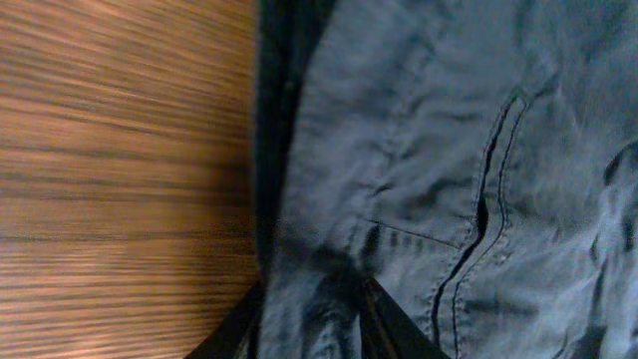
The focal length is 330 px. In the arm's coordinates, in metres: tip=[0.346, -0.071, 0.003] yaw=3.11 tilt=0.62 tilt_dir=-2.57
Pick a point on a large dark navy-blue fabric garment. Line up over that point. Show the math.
Large dark navy-blue fabric garment: at (446, 141)
Where the gripper would land: (302, 282)
Gap right in the image ≈ 0.068 m
Gap up in the image ≈ 0.046 m
Image right, in the arm's axes = (cos(yaw), sin(yaw)) = (cos(3.11), sin(3.11)) = (-1.000, 0.032)
Image up, in the arm's axes = (-sin(yaw), cos(yaw)) = (-0.032, -1.000)
Move = gap right × image right + gap up × image up = 0.068 × (-1.000, 0.032) + 0.046 × (-0.032, -1.000) = (-0.069, -0.044) m
Goal = tip + move = (0.346, -0.071) + (-0.069, -0.044) = (0.277, -0.115) m
Length of the move = √((-0.069)² + (-0.044)²) = 0.082 m
Already lined up (within 0.02 m)? 0.082 ≥ 0.02, so no
